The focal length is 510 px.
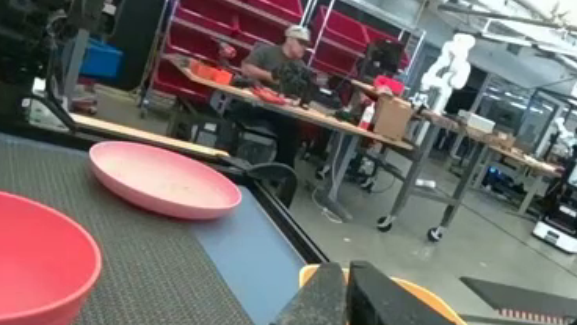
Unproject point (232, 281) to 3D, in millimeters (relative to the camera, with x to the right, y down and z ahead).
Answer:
(-56, 121, 505)

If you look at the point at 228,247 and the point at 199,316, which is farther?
the point at 228,247

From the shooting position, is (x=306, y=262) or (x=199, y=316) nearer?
(x=199, y=316)

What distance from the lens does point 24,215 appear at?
13.68 inches

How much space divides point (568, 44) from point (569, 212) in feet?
5.504

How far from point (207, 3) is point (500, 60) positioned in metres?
3.211

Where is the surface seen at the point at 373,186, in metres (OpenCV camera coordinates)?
(0.804, 0.226, 4.748)

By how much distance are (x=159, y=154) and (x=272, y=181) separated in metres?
0.198

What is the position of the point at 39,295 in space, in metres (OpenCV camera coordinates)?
(-0.170, 0.091, 0.340)

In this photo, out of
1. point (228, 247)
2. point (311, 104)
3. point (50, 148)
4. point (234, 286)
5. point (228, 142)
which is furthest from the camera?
point (311, 104)

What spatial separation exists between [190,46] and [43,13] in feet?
11.140

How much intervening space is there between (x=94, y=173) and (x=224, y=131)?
7.700 feet

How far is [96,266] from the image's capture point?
1.038 feet

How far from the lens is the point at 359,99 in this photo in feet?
12.128

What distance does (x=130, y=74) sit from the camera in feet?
12.686

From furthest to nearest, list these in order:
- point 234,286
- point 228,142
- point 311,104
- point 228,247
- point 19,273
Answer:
1. point 311,104
2. point 228,142
3. point 228,247
4. point 234,286
5. point 19,273

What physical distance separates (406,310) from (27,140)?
675 millimetres

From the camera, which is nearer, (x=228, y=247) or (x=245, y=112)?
(x=228, y=247)

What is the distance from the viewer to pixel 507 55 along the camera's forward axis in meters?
5.330

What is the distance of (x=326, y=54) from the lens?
456.9 cm

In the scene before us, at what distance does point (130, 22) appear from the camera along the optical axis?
3788mm

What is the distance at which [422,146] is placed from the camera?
11.554ft

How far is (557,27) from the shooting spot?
4929 millimetres
